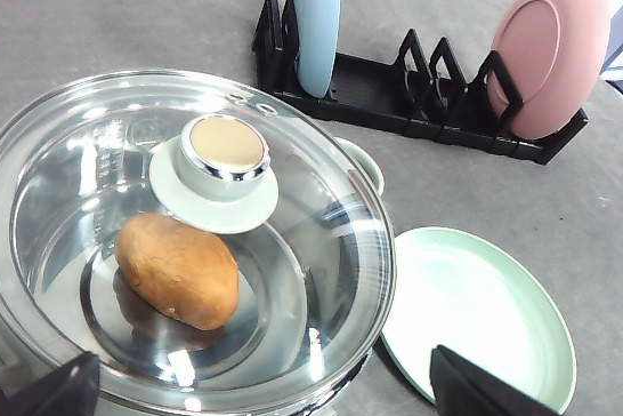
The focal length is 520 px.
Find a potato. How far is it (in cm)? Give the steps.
Position in the image: (180, 266)
Edges: (115, 243), (237, 294)
Size in pixels = √((237 − 115)² + (294 − 243)²) = 132 px
Real size ≈ 8.8 cm
Distance = focal length × real size ÷ size in pixels = 520 × 8.8 ÷ 132 = 34.7 cm
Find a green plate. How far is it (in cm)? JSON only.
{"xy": [467, 297], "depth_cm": 52.3}
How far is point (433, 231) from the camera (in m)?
0.527
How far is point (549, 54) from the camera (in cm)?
58.8
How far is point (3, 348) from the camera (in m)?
0.245
